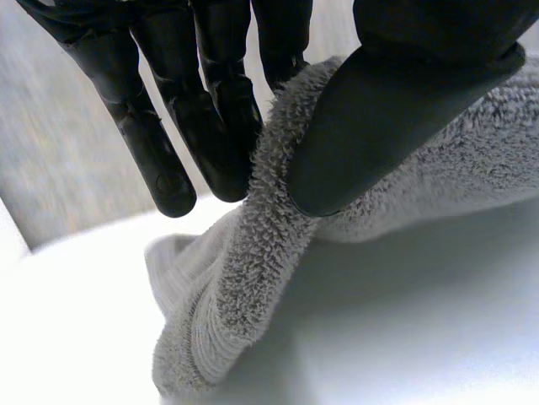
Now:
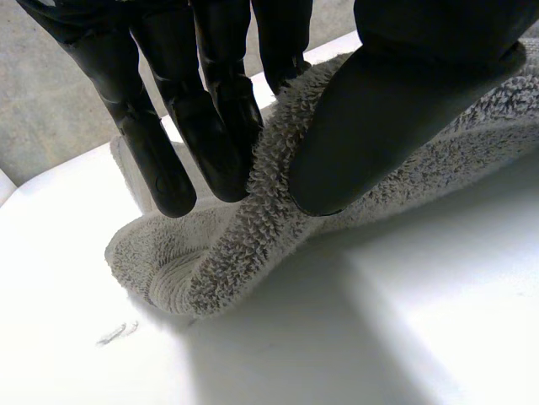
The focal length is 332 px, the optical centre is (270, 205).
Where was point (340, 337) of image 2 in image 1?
out of view
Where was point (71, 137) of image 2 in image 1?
[95, 208]
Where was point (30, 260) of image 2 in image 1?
[23, 369]
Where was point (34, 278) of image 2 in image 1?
[20, 403]
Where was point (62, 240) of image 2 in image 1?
[62, 349]
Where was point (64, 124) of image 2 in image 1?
[91, 195]
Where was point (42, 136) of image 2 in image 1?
[68, 204]
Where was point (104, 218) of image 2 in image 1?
[111, 329]
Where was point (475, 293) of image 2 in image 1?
out of view
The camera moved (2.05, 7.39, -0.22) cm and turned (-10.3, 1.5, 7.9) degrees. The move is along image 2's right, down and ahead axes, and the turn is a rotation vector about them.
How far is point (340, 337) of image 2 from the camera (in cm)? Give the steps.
In image 1: out of view, so can't triangulate
Depth ≈ 14.5 cm
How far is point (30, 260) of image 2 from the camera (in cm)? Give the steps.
In image 1: (23, 369)
Lens distortion: small
Corrected for the turn = (23, 369) rotated by (10.3, -1.5, -7.9) degrees = (49, 333)
Shift in y = 333 - 260 = 73 px
Pixels from centre = 333 - 205 = 128 px
Depth = (focal length · move down - pixels from centre · move ahead) / shift = (332 · 7.39 - 128 · (-0.22)) / 73 = (2453.48 - (-28.16)) / 73 = 2481.64 / 73 = 34.0 cm
